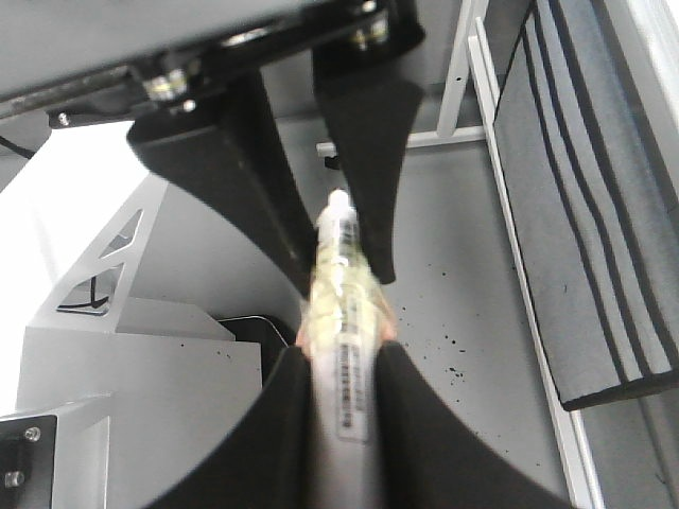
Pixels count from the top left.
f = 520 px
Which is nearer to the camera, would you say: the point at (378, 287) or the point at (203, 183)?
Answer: the point at (203, 183)
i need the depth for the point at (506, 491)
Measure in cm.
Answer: 6.3 cm
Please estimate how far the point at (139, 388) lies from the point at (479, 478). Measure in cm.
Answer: 57.2 cm
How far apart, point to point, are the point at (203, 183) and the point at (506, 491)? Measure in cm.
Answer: 8.0 cm
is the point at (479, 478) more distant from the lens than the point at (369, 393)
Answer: no
